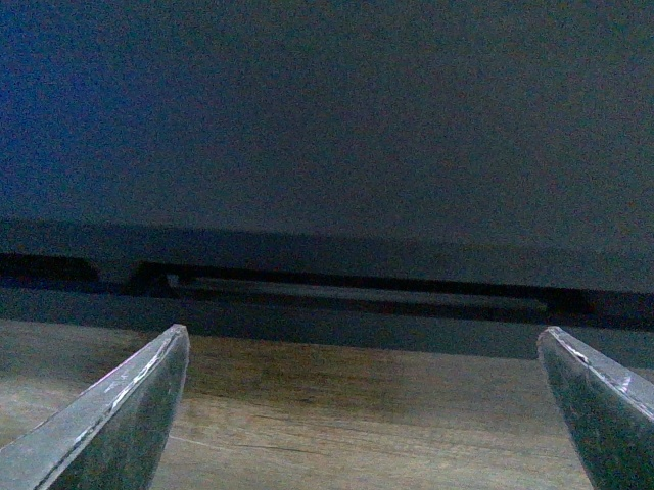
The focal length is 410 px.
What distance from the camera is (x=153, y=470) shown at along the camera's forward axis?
0.285 ft

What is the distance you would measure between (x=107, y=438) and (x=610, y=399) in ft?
0.308

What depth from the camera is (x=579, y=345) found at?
9.0 cm

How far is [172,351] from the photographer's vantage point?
92 millimetres

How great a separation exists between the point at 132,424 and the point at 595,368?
0.093 meters

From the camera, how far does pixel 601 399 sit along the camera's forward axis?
0.081 m

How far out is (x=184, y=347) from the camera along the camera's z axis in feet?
0.331

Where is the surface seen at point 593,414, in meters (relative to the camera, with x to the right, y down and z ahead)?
(0.055, 0.034, 0.083)

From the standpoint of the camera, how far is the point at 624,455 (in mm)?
76

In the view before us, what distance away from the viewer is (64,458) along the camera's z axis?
0.061 metres

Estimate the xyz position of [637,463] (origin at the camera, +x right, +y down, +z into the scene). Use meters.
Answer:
(0.057, 0.039, 0.074)

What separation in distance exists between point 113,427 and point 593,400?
0.306 ft

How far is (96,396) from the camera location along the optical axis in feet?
0.240

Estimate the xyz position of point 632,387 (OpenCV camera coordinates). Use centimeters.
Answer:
(5.8, 2.6, 7.6)

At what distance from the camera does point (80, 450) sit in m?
0.063
